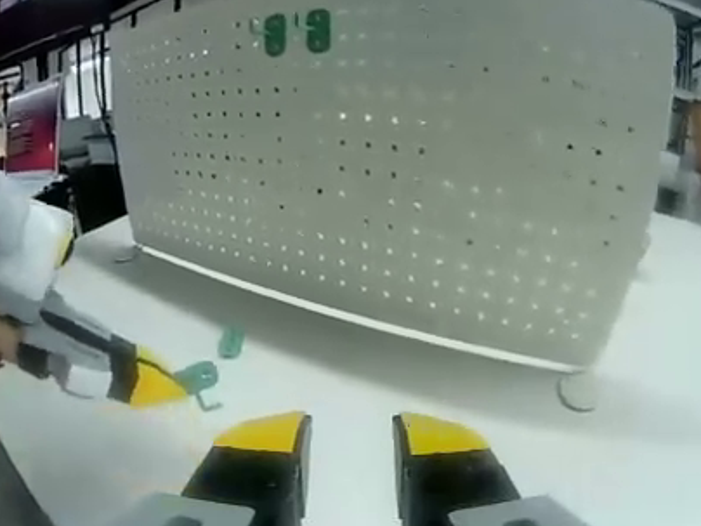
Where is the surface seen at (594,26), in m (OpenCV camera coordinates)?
(0.196, -0.184, 0.199)

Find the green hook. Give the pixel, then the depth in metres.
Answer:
(196, 377), 0.253 metres

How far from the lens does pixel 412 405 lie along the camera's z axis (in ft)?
1.044

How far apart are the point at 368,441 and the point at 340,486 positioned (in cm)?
5.0

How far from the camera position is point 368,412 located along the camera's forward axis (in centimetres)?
31.2

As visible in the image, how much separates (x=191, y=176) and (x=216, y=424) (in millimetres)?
315

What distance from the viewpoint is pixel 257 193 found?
1.346 ft

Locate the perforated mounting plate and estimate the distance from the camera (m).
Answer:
[429,146], 0.306 m

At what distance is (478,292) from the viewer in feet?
1.140

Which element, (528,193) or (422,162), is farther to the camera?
(422,162)

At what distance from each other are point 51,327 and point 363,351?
299 millimetres

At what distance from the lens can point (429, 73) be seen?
276mm

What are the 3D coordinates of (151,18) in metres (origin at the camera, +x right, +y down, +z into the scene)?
(-2.906, -3.521, 3.888)

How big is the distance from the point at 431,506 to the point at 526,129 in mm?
286

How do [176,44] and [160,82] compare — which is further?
[160,82]

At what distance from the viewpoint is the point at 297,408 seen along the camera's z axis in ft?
1.026

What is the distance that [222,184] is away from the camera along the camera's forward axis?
16.81 inches

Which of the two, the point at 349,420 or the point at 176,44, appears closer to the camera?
the point at 349,420

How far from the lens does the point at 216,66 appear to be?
35.7 cm
